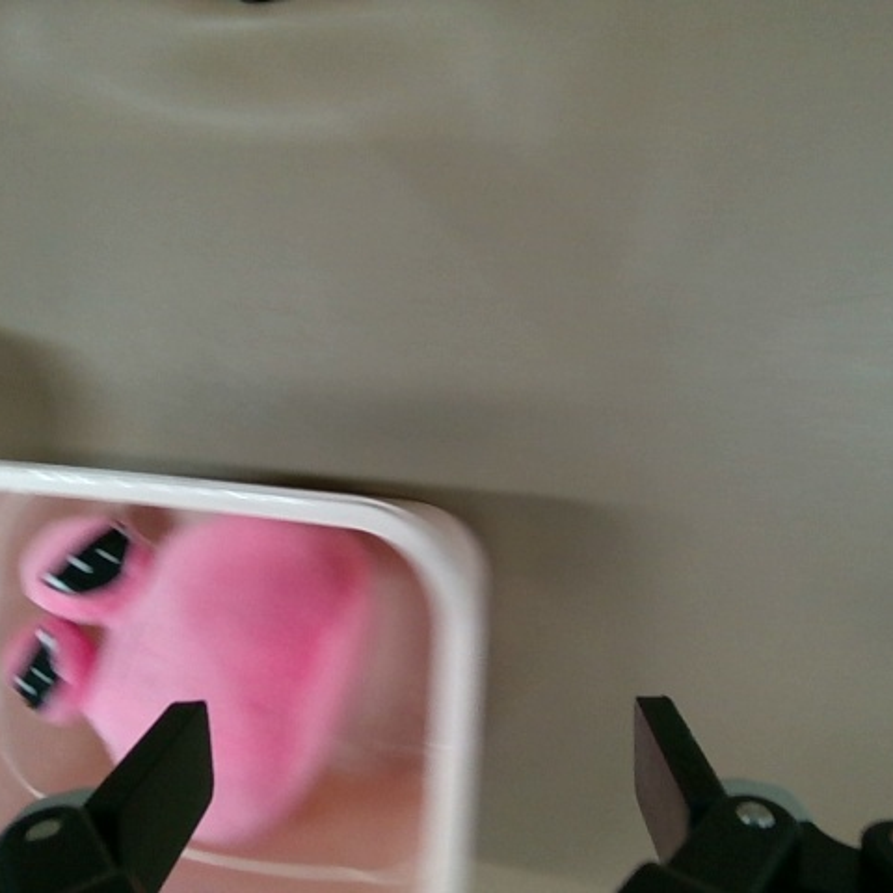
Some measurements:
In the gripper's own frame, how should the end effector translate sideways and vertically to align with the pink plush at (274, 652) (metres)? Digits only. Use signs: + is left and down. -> [0.093, 0.074]
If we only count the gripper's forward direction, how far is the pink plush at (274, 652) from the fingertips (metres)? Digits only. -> 0.215
